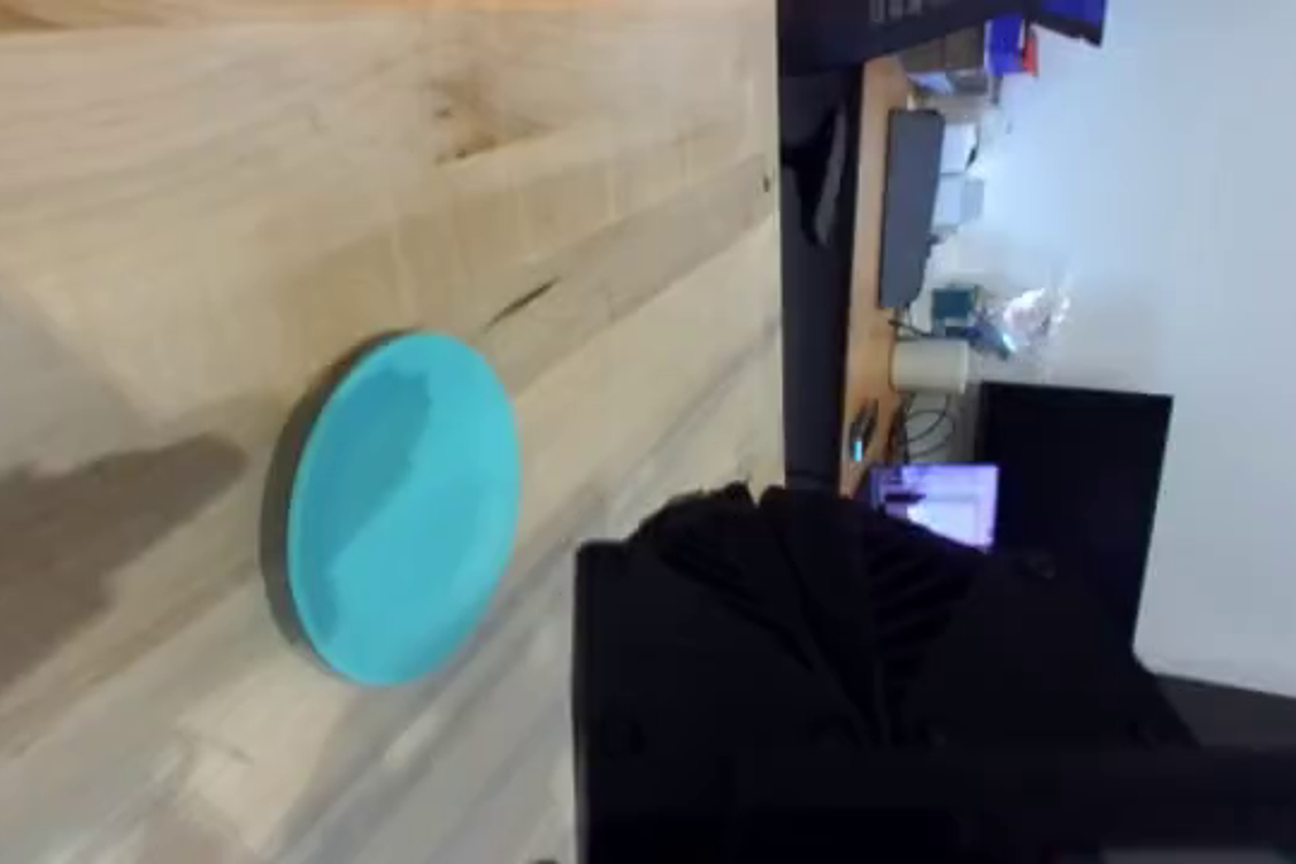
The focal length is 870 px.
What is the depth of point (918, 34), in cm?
130.8
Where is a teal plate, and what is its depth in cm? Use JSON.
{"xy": [404, 500], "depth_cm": 27.9}
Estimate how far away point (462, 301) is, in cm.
30.4
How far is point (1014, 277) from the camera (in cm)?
201.7
